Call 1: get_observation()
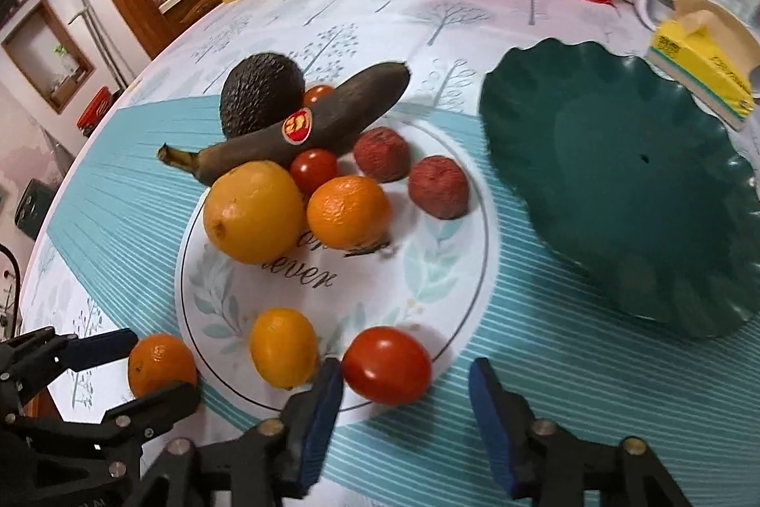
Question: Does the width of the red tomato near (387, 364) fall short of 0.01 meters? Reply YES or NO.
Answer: NO

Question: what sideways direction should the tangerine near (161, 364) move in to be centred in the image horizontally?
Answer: right

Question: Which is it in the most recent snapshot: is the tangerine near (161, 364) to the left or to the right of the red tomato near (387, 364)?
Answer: left

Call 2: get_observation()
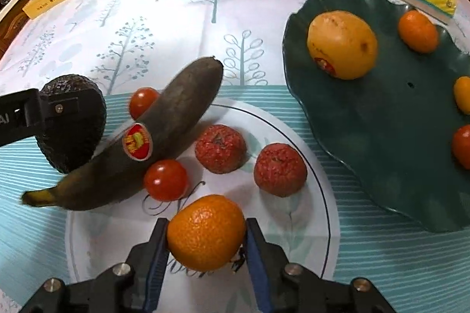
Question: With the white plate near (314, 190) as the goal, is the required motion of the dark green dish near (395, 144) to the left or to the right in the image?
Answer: left

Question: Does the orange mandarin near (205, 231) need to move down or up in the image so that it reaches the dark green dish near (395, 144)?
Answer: up

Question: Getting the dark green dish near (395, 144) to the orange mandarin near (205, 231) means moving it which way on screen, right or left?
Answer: left

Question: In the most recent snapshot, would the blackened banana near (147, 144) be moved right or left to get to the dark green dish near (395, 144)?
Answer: right

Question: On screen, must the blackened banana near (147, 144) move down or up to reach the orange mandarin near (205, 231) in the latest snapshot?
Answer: down

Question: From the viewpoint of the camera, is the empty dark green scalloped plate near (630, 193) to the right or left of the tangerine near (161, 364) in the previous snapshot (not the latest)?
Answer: right

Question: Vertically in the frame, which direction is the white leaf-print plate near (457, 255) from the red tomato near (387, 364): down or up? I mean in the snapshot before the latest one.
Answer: up

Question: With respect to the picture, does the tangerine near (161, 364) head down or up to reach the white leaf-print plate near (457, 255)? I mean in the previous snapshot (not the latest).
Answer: up

